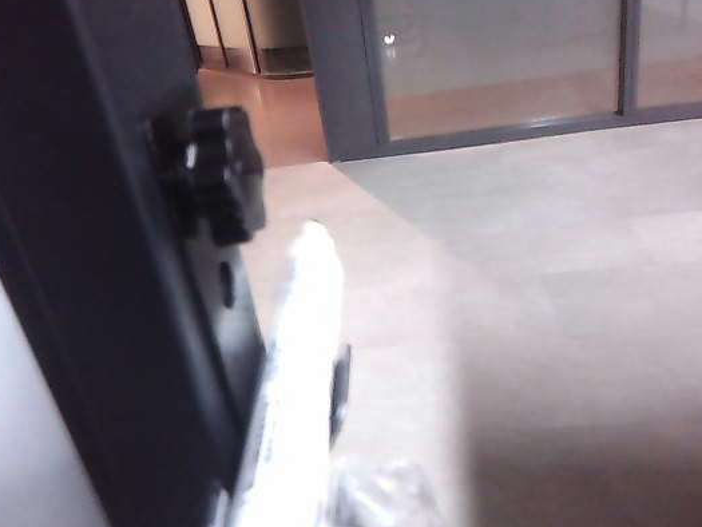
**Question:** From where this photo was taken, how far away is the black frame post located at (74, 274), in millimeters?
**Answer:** ~92mm

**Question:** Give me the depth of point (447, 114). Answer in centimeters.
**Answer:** ~243.3cm

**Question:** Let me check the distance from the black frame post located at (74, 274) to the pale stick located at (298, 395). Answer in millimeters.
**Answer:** ~43mm

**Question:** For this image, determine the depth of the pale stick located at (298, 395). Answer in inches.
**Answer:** ~4.3in

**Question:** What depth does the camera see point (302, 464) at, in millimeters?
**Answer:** ~101mm

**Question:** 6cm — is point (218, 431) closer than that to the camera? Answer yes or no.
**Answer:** no

